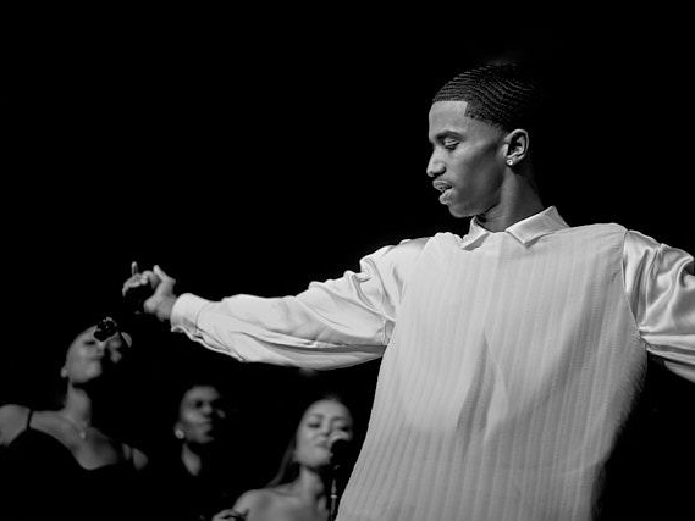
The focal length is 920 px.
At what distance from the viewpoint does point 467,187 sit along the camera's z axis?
1969 mm

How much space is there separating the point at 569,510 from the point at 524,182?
71cm

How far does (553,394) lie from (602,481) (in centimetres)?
18

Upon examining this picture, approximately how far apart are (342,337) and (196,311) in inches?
13.5

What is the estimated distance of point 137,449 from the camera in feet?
11.2

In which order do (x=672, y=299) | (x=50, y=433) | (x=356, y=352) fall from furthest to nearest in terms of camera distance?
(x=50, y=433) > (x=356, y=352) > (x=672, y=299)

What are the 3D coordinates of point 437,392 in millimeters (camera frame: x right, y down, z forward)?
(180, 263, 1830)

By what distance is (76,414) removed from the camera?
3418mm

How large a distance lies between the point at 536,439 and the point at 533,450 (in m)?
0.02

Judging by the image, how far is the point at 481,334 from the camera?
1.83m

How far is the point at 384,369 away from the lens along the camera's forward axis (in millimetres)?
1941

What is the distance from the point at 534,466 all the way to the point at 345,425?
67.8 inches

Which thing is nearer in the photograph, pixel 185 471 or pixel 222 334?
pixel 222 334

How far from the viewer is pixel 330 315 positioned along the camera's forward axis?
6.69 ft

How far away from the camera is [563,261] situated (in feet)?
6.09

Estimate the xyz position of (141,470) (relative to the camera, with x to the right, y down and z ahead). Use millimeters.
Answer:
(-759, 773, 3363)

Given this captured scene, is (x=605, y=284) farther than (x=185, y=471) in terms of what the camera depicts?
No

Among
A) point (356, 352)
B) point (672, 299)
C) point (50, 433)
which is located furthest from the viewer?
point (50, 433)

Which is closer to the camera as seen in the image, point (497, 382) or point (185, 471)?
point (497, 382)

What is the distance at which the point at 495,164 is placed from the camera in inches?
78.1

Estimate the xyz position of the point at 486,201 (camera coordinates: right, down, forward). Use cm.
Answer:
(30, -13, 199)

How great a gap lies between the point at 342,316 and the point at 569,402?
538mm

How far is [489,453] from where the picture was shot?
1.74m
